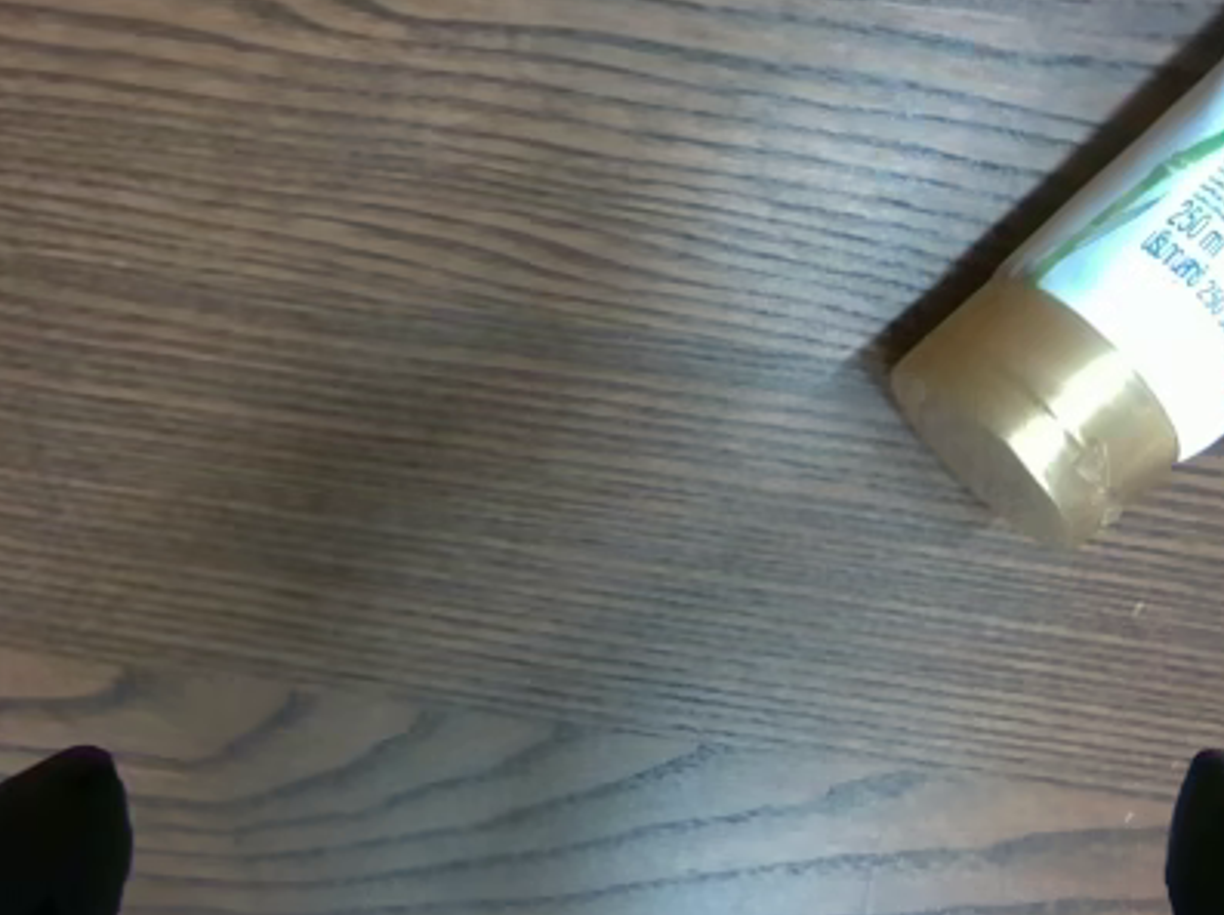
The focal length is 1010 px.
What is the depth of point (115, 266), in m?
0.217
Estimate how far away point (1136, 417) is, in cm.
17.0
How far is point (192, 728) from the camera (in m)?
0.235
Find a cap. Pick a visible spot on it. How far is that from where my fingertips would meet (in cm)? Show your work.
Where the fingertips would meet: pixel (624, 806), depth ≈ 9.5 cm
Cap: pixel (1031, 402), depth ≈ 17.0 cm
Forward = object depth − fingertip depth = 17.0 − 9.5 = 7.5 cm
Right of the fingertips ≈ 6.9 cm
Down from the fingertips ≈ -4.2 cm
Straight-line distance = √(forward² + right² + down²) = √(7.5² + 6.9² + (-4.2)²) = 11.0 cm
